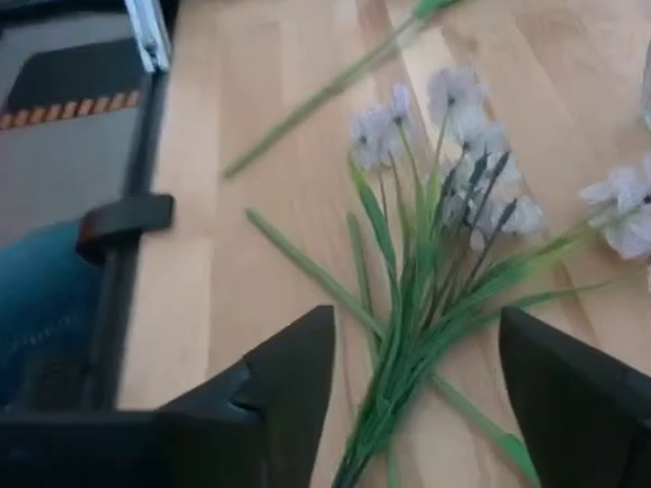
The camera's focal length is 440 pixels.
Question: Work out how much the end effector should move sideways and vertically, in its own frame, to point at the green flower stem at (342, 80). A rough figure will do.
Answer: 39 mm to the left / 57 mm up

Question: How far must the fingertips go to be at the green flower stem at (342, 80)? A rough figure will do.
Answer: Approx. 255 mm

